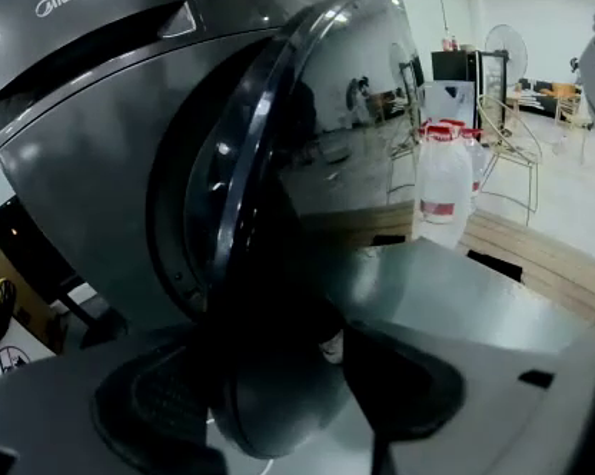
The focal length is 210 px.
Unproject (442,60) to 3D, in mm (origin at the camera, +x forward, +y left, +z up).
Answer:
(1465, -1435, 1641)

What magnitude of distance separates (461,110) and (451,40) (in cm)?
126.5

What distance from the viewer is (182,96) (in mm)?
142

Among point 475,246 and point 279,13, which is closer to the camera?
point 279,13

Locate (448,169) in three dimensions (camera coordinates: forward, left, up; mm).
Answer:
(698, -568, 241)

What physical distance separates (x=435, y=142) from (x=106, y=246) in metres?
0.948

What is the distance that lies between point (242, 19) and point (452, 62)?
2.454 metres

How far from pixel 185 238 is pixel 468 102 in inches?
66.65

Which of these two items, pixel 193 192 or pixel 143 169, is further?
pixel 193 192

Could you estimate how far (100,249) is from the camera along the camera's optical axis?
6.37 inches

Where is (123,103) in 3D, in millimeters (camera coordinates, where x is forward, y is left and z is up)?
(119, 136, 102)

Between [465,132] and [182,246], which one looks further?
[465,132]

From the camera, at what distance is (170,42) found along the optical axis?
4.50 inches

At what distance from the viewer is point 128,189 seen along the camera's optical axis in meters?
0.154

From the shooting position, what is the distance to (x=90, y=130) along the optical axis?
114 mm

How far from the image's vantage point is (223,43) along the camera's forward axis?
0.135 meters

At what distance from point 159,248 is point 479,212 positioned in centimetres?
159.0

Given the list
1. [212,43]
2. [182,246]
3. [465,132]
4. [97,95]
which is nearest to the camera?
[97,95]

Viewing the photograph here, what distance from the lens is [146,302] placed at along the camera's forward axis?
21.8 centimetres

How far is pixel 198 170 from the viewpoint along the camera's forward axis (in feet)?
0.624

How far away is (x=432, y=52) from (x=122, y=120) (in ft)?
8.539

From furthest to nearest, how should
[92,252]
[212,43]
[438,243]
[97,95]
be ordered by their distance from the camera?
[438,243], [92,252], [212,43], [97,95]

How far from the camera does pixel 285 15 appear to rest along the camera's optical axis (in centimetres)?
14.7
